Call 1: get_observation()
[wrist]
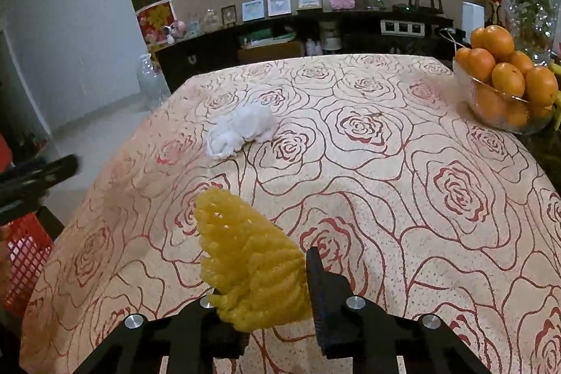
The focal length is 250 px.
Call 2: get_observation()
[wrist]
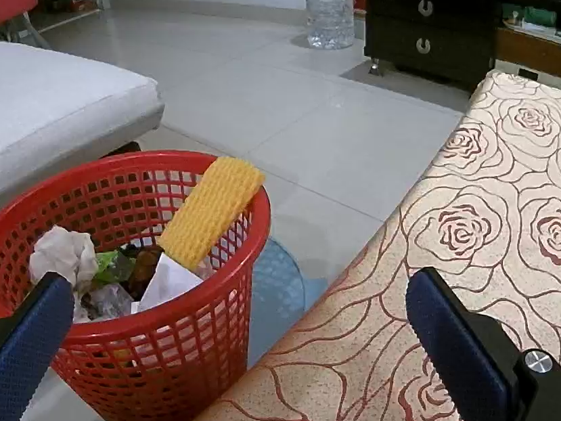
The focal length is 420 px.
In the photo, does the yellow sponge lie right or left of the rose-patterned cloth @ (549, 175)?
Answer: left
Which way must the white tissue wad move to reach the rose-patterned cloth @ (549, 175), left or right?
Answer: right
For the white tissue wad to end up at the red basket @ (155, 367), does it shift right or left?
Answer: right
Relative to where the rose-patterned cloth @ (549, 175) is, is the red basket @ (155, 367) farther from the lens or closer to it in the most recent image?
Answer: closer
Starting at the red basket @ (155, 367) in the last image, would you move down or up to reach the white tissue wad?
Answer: up
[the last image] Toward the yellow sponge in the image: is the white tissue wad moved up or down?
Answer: up
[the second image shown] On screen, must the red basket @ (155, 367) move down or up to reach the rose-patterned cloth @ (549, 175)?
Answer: up
